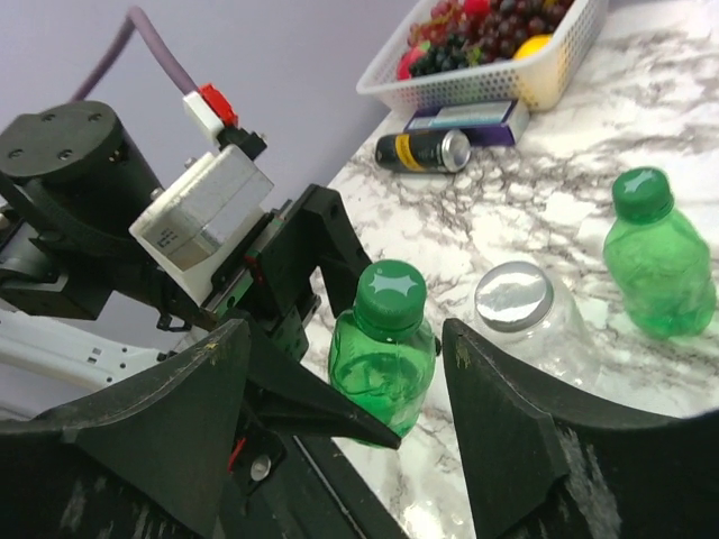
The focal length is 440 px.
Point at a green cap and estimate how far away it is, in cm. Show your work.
Position in the image: (643, 197)
Edge pixels: (635, 168), (648, 222)
Apparent span = √((648 − 635)² + (222 − 168)²) = 56 px
Real span ≈ 3.3 cm
Depth = focal length × real span / apparent span = 440 × 3.3 / 56 = 25.9 cm
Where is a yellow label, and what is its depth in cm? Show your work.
Position in the image: (406, 156)
Edge pixels: (398, 135), (414, 169)
Apparent span = √((414 − 398)² + (169 − 135)²) = 38 px
Real span ≈ 5.7 cm
Depth = focal length × real span / apparent span = 440 × 5.7 / 38 = 66.0 cm
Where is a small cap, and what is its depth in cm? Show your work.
Position in the image: (515, 292)
Edge pixels: (478, 314), (549, 279)
Apparent span = √((549 − 478)² + (314 − 279)²) = 79 px
Real span ≈ 5.3 cm
Depth = focal length × real span / apparent span = 440 × 5.3 / 79 = 29.5 cm
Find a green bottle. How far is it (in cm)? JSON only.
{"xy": [657, 258], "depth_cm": 27.8}
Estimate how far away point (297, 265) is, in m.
0.24
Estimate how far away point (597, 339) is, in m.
0.38
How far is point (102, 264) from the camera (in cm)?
25.9
